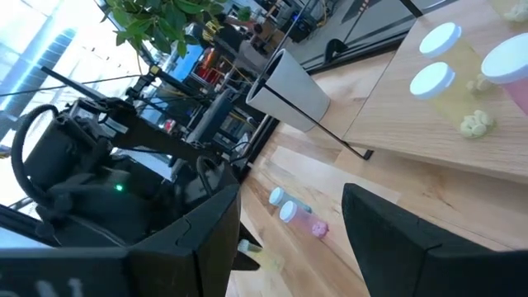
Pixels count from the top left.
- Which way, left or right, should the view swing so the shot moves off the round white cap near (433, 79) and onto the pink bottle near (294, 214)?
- Left.
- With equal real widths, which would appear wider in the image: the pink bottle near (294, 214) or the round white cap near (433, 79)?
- The round white cap.
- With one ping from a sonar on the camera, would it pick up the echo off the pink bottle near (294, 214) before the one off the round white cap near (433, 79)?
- No.
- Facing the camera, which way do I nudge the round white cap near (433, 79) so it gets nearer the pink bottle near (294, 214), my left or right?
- Right.
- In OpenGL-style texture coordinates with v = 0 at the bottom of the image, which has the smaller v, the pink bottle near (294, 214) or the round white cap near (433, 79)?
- The pink bottle.
